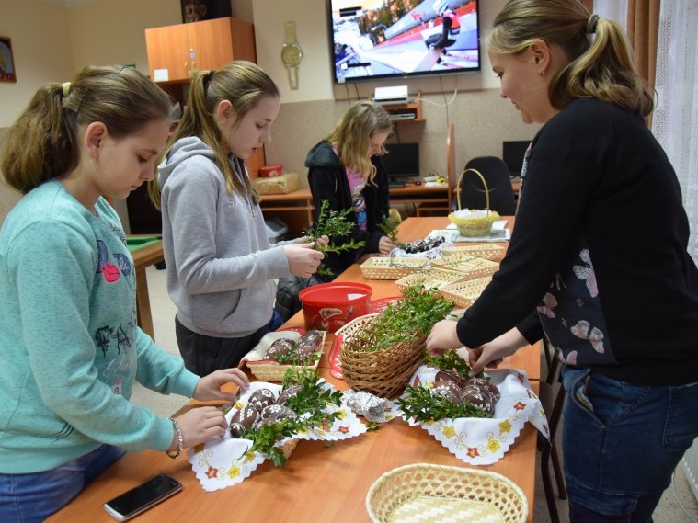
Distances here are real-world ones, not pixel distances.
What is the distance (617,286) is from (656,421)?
0.26 meters

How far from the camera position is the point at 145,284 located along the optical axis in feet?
11.6

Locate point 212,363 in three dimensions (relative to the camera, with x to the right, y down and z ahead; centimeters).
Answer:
(-42, 31, 181)

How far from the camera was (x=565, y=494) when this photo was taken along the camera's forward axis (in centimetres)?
229

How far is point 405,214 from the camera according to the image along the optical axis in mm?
6132

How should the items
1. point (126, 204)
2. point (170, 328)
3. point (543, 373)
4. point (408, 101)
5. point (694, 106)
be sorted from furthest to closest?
1. point (126, 204)
2. point (408, 101)
3. point (170, 328)
4. point (543, 373)
5. point (694, 106)

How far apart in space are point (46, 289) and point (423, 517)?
72cm

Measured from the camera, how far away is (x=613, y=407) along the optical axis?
3.62 ft

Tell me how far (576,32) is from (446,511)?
91cm

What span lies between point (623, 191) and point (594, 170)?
0.07 m

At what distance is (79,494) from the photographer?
109cm

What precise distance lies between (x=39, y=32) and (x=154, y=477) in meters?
7.08

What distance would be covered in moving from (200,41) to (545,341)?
467 centimetres

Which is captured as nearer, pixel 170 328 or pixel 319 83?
pixel 170 328

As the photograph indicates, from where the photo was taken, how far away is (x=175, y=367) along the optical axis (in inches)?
54.7

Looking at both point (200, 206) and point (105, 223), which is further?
point (200, 206)

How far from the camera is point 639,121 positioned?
1070mm

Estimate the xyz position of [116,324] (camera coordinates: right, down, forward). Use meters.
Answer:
(-0.44, 0.12, 1.11)

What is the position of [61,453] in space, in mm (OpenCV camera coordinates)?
(-514, 343, 1050)

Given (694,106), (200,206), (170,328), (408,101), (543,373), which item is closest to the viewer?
(200,206)

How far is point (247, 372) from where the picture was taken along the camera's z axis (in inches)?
63.1

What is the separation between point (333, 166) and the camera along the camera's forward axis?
2731mm

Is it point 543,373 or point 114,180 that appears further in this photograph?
point 543,373
